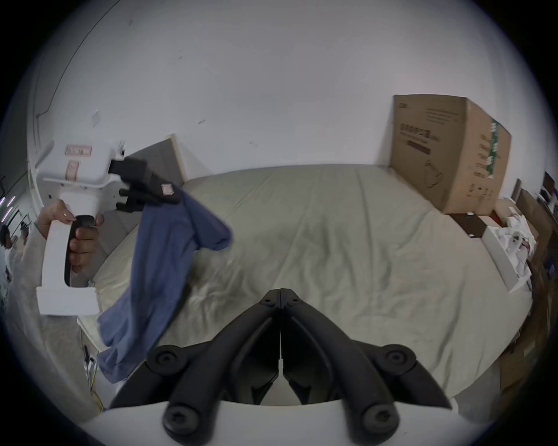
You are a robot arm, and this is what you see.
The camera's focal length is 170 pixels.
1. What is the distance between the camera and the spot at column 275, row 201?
66 cm.
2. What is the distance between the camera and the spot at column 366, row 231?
45 cm.
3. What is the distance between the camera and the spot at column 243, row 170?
107 cm.
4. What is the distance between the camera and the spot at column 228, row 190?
82 cm.
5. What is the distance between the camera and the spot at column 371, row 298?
29 cm.
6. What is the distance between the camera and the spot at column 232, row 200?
71 cm.
